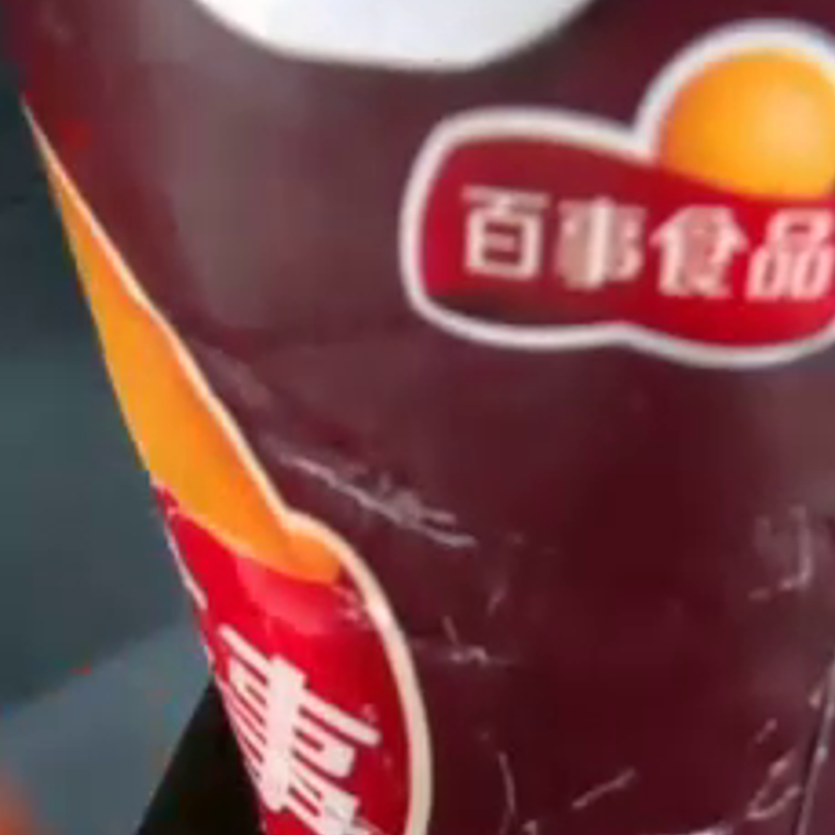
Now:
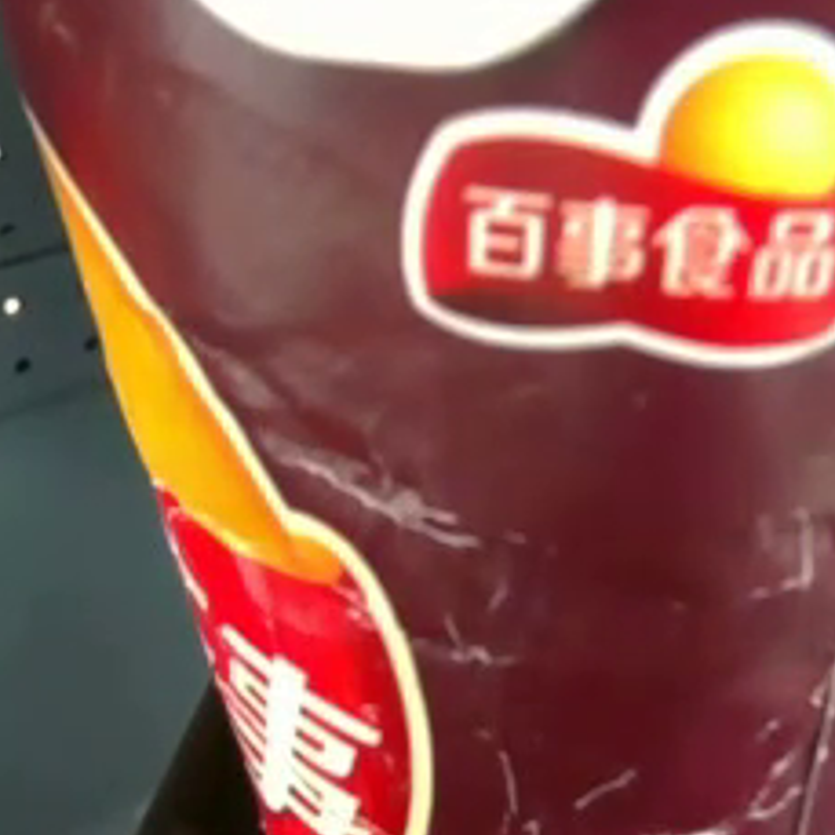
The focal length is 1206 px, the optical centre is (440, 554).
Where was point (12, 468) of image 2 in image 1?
[27, 373]
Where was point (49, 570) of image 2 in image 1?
[63, 448]
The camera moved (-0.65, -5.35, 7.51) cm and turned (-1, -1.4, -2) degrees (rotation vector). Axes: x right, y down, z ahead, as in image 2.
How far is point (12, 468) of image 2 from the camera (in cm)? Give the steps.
In image 1: (27, 373)
Lens distortion: small
Without the rotation = (27, 373) rotated by (1, 1.4, 2) degrees = (65, 339)
Parallax in y = 339 - 468 = -129 px
Pixels from centre = 339 - 554 = -215 px
Depth = (focal length * move down - pixels from centre * move ahead) / parallax = (1206 * (-5.35) - (-215) * 7.51) / (-129) = (-6452.1 - (-1614.65)) / (-129) = -4837.45 / (-129) = 37.5 cm
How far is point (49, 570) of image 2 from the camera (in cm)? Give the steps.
In image 1: (63, 448)
Lens distortion: small
Without the rotation = (63, 448) rotated by (1, 1.4, 2) degrees = (99, 415)
Parallax in y = 415 - 570 = -155 px
Pixels from centre = 415 - 554 = -139 px
Depth = (focal length * move down - pixels from centre * move ahead) / parallax = (1206 * (-5.35) - (-139) * 7.51) / (-155) = (-6452.1 - (-1043.89)) / (-155) = -5408.21 / (-155) = 34.9 cm
